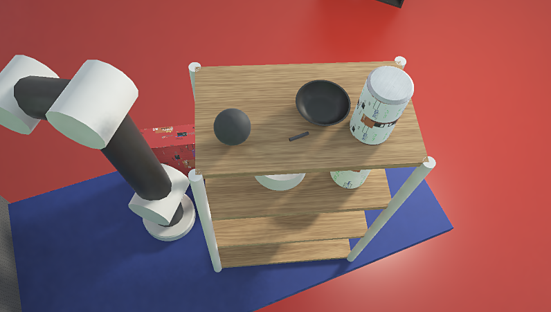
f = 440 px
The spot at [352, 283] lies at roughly 201 cm from the camera.
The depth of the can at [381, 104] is 59 cm.
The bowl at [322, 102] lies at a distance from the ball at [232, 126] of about 17 cm.
